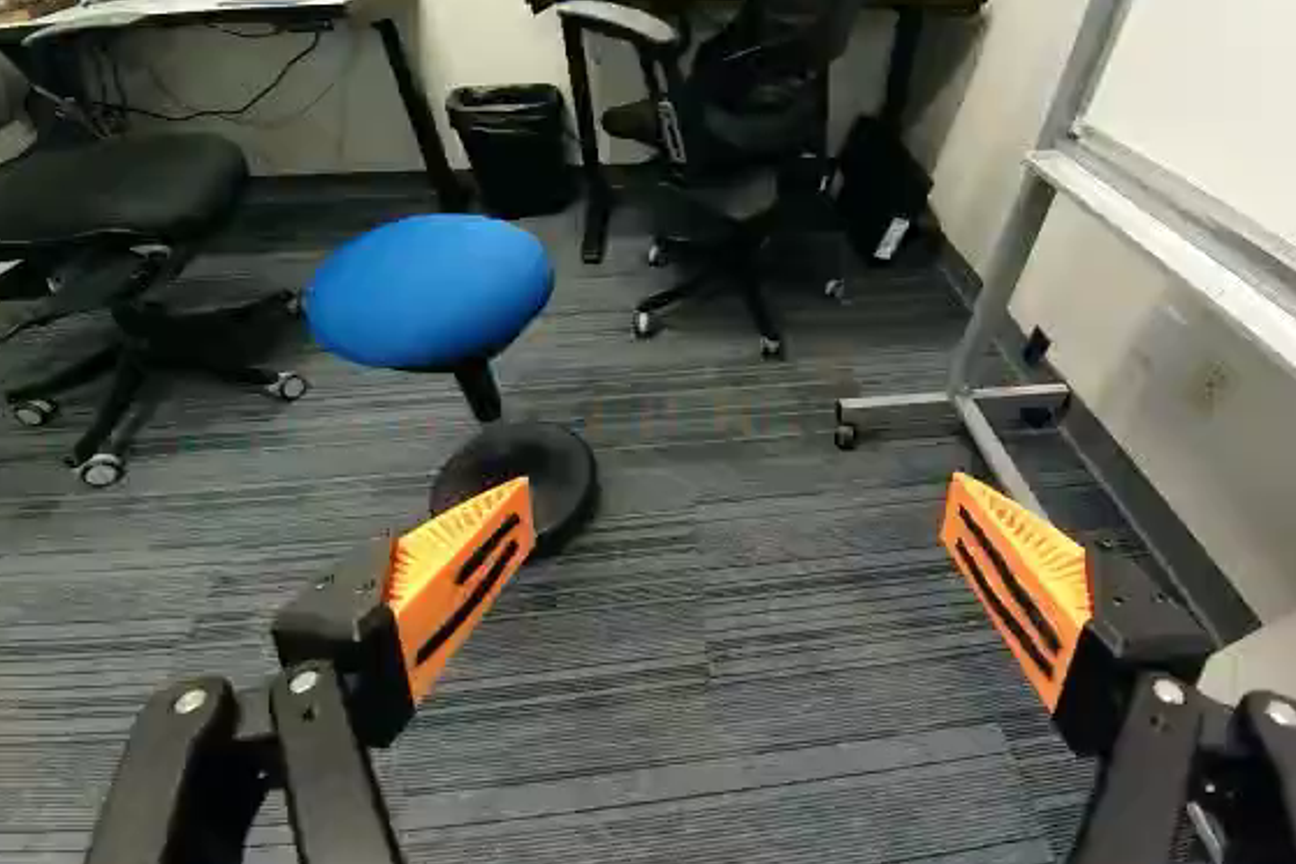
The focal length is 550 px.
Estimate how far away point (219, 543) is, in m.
1.078
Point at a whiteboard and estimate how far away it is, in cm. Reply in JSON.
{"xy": [1273, 75], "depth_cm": 55.5}
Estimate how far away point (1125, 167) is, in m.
0.751
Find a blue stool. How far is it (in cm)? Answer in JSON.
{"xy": [430, 295], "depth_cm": 71.2}
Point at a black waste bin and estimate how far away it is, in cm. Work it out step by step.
Pixel: (511, 123)
Edge pixels: (468, 156), (564, 142)
Apparent span = sqrt((564 - 468)^2 + (156 - 142)^2) = 97 px
Actual span ≈ 33.4 cm
Distance = focal length * actual span / apparent span = 550 * 33.4 / 97 = 189.4 cm
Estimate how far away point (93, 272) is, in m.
1.060
